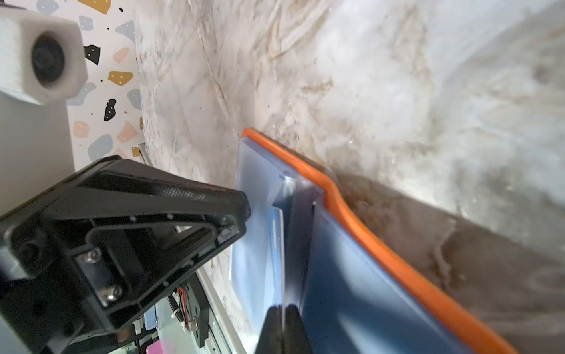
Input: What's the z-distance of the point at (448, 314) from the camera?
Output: 0.068 m
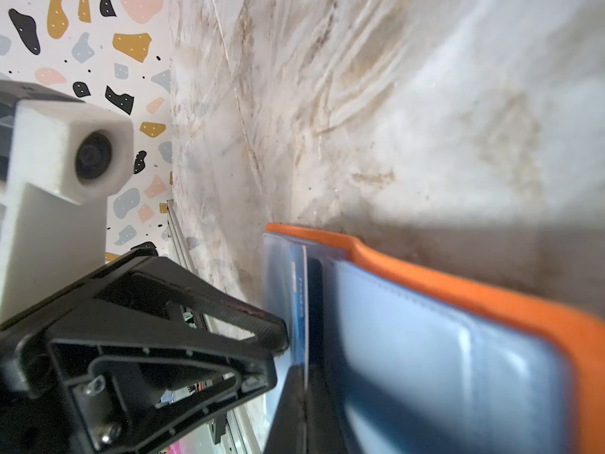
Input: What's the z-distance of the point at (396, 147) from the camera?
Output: 0.082 m
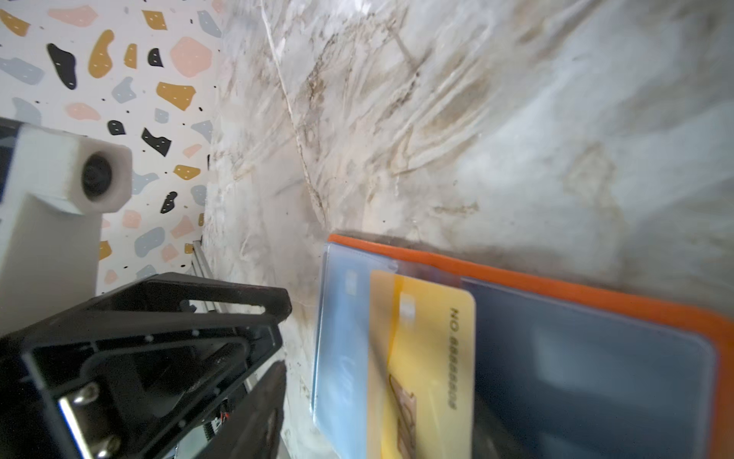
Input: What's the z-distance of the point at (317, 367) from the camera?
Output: 0.147 m
